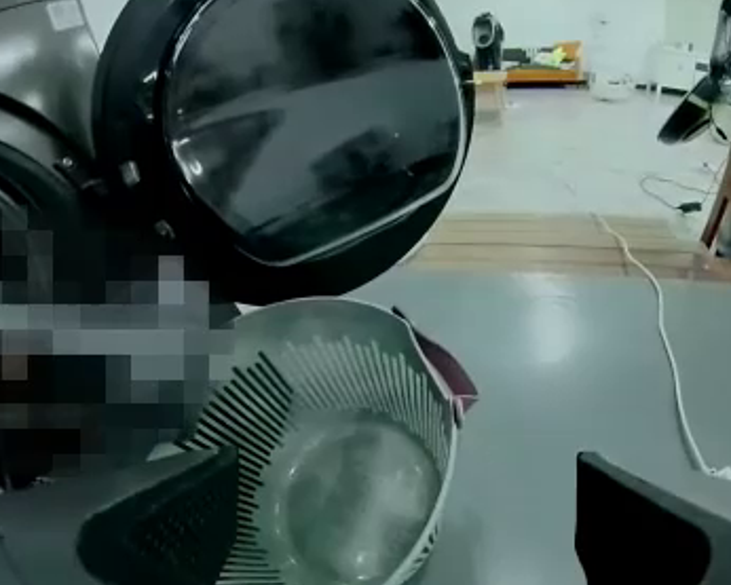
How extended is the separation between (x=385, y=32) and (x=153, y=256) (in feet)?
1.164

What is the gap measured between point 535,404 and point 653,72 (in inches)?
244.98

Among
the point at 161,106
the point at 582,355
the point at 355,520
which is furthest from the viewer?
the point at 582,355

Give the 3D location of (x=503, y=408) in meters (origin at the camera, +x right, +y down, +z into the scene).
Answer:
(0.234, 0.200, 0.490)

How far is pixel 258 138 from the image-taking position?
0.289 meters

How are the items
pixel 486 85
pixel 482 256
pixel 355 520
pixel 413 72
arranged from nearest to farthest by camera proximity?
pixel 413 72
pixel 355 520
pixel 482 256
pixel 486 85

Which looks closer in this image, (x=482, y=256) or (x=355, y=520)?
(x=355, y=520)

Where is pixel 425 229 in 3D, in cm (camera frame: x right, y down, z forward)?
(9.7, -10.4, 50.7)

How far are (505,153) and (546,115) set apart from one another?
4.877 ft

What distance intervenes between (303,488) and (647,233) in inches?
54.54

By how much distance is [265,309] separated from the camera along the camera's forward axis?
38.3cm

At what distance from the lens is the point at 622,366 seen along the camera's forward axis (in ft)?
1.541

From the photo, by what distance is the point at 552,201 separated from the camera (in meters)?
1.471

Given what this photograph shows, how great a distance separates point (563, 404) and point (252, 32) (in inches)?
25.67

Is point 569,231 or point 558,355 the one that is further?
point 569,231

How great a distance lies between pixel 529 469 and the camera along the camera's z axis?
0.401m

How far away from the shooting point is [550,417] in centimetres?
45.0

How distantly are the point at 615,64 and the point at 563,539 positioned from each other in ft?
20.492

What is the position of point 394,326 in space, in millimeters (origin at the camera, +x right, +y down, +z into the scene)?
(29, 35, 327)

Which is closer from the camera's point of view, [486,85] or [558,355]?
[558,355]

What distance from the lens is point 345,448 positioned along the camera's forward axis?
506 mm

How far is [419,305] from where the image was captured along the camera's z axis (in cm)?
73.9

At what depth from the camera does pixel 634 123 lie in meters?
2.384
